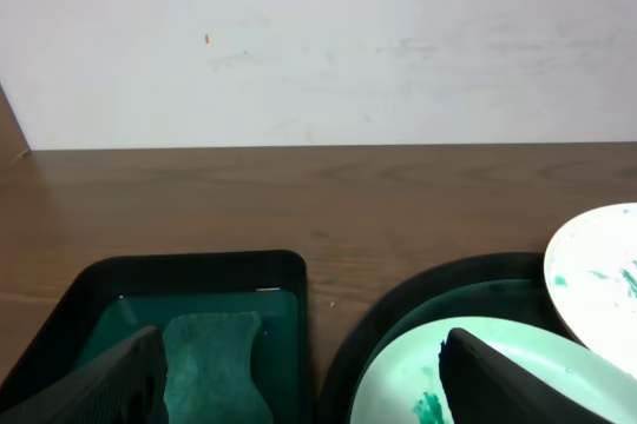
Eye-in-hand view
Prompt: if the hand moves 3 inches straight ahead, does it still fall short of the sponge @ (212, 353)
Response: Yes

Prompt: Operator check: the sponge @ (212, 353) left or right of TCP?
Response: left

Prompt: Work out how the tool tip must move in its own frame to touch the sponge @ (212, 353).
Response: 2.4 inches left, 5.0 inches down, 4.7 inches forward

